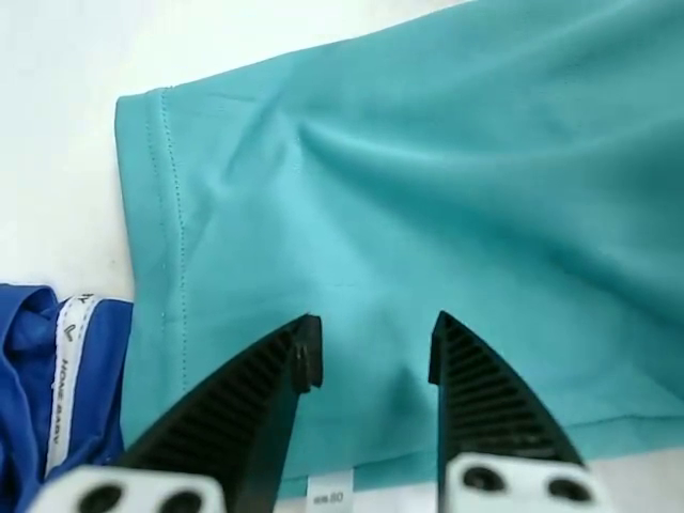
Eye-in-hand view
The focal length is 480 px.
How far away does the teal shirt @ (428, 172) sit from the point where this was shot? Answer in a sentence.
Measured from the camera, the teal shirt @ (428, 172) is 16.6 cm away.
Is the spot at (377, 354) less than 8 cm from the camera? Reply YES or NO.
NO
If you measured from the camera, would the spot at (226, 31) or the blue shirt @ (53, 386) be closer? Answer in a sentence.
Of the blue shirt @ (53, 386) and the spot at (226, 31), the one nearer the lens is the blue shirt @ (53, 386).
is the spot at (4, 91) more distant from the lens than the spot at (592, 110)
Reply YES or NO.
YES
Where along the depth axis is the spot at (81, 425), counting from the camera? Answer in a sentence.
From where the picture was taken, the spot at (81, 425) is about 16.0 cm away.
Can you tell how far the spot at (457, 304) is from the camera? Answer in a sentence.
The spot at (457, 304) is at a depth of 15.6 cm.
